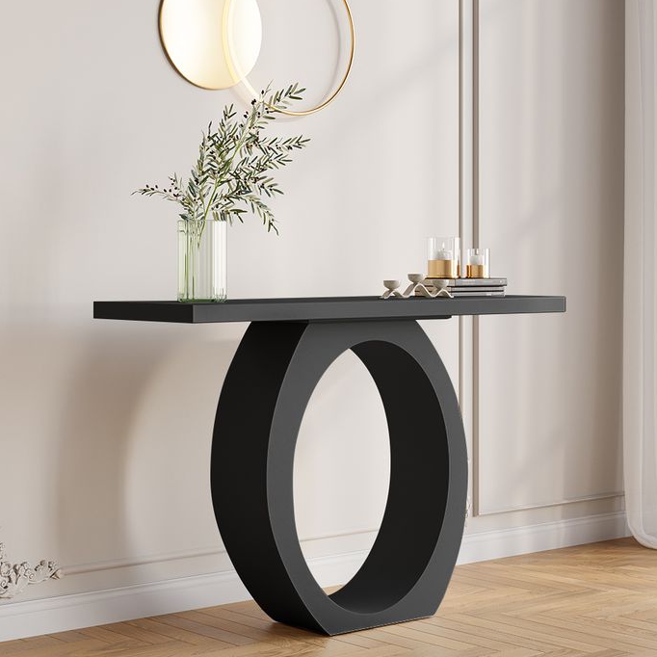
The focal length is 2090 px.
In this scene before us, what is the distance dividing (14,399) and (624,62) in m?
3.77

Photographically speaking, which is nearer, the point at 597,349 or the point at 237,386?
the point at 237,386

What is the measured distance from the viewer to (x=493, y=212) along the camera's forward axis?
26.0ft

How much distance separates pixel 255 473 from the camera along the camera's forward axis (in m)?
5.68

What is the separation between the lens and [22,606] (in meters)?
5.88

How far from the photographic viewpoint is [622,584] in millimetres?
7100

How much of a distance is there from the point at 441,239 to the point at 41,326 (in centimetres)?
133

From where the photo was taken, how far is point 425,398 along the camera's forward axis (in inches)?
248

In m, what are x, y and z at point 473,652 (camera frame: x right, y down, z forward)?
(0.39, 0.86, 5.58)

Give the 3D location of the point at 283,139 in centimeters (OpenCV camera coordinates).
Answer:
(-15, -62, 689)

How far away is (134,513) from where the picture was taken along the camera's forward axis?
6303 millimetres

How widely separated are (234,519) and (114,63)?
56.0 inches

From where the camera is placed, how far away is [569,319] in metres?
8.44

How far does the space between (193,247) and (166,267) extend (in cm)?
75

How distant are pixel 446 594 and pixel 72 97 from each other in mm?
2059

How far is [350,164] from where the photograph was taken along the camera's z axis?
718 cm

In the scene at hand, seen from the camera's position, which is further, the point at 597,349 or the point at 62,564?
the point at 597,349

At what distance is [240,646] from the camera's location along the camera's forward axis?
5694 millimetres

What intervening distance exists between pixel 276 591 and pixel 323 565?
48.2 inches

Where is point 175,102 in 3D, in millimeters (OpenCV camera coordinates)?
(-470, -695, 6443)

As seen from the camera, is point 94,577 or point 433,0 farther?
point 433,0
